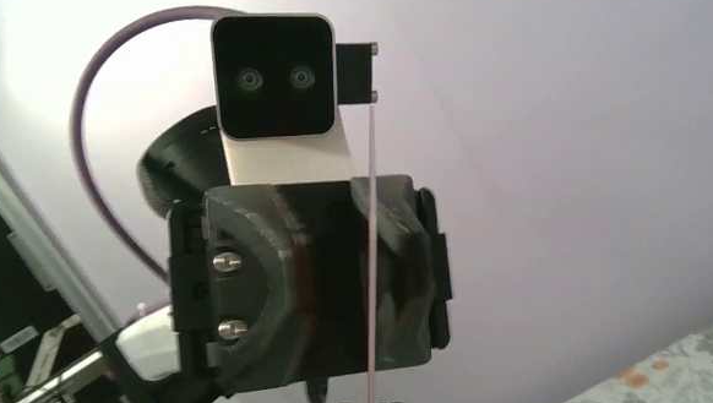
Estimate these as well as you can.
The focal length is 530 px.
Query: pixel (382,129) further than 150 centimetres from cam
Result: no
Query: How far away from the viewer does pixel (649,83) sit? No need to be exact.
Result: about 71 centimetres
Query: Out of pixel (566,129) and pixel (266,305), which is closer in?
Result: pixel (266,305)
